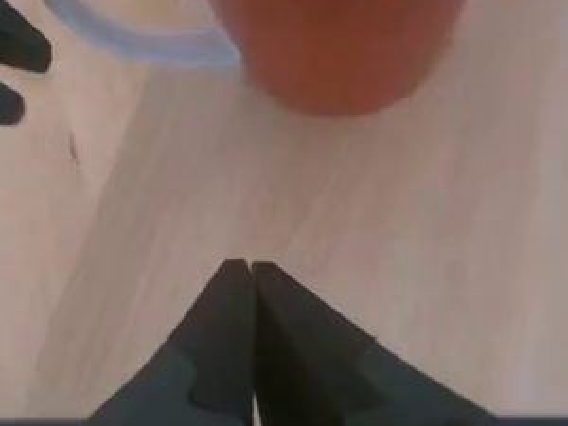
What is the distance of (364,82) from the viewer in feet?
0.632

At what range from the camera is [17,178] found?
394mm

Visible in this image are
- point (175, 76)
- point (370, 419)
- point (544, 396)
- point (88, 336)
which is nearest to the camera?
point (370, 419)

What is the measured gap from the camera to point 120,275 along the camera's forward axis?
0.669 feet

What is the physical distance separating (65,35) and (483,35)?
326 millimetres

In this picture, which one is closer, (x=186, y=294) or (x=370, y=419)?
(x=370, y=419)

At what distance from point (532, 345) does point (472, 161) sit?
0.058 metres

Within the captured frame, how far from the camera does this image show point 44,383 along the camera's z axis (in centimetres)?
19.3

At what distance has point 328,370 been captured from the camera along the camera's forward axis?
0.071 m

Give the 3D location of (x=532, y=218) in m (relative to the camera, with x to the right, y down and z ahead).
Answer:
(0.073, 0.002, 0.194)

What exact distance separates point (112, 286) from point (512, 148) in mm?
136

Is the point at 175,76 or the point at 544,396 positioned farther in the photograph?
the point at 175,76

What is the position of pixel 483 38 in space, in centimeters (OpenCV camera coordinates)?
(6.7, -6.0, 22.0)

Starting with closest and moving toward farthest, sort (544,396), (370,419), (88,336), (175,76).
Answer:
(370,419)
(544,396)
(88,336)
(175,76)

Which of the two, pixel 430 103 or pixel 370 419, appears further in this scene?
pixel 430 103

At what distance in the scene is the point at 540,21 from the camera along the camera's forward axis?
219 millimetres

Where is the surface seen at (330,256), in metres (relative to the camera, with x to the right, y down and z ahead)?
(0.014, 0.014, 0.197)

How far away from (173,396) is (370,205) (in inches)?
5.79

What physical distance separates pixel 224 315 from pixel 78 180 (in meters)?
0.331

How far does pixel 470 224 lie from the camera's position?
0.196 metres

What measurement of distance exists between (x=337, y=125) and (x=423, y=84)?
32mm

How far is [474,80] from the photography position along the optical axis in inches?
8.45

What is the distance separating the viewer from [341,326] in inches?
3.30
